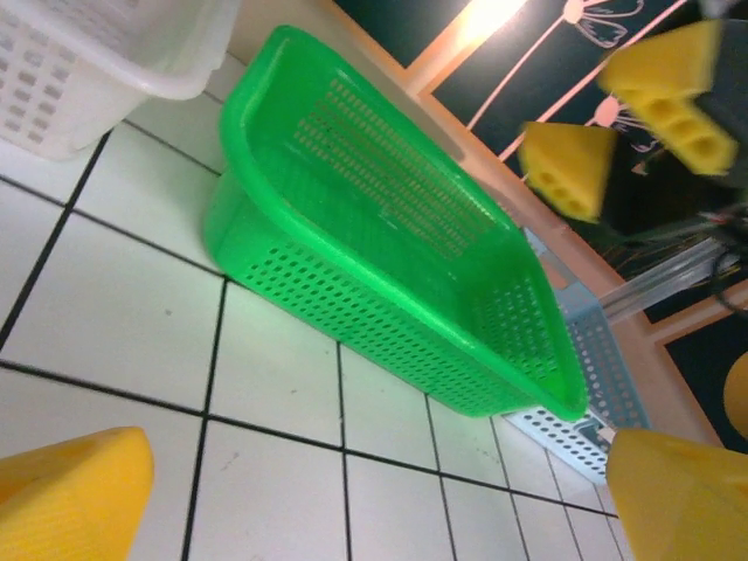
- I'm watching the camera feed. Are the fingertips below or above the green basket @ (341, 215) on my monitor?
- The fingertips appear below the green basket @ (341, 215) in the image.
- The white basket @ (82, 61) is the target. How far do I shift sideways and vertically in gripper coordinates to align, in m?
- The alignment correction needed for the white basket @ (82, 61) in the end effector's frame is 0.127 metres left and 0.070 metres up.
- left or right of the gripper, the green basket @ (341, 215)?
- From the hand's current position, the green basket @ (341, 215) is to the left.
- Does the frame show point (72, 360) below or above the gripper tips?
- In the frame, point (72, 360) is above the gripper tips.
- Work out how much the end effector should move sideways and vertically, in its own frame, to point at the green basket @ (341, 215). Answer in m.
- To center the green basket @ (341, 215) on the tool axis, the gripper moves 0.033 metres left and 0.072 metres down.
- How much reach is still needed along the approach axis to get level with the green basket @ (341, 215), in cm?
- Counting only the direction the gripper points, the green basket @ (341, 215) is ahead of the jaw tips by 37.3 centimetres.
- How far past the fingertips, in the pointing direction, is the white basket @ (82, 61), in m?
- The white basket @ (82, 61) lies ahead of the gripper tips, along the gripper axis, by 0.149 metres.
